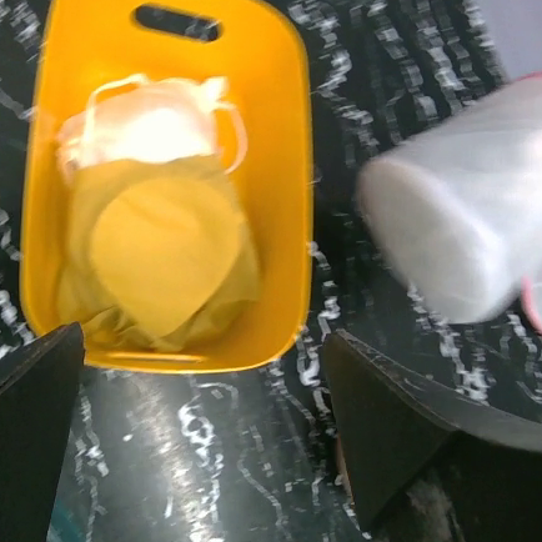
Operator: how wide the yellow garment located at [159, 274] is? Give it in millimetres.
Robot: 161 millimetres
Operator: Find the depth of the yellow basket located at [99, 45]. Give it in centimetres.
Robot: 43.9 centimetres
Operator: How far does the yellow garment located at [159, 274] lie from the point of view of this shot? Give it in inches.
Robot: 16.8 inches
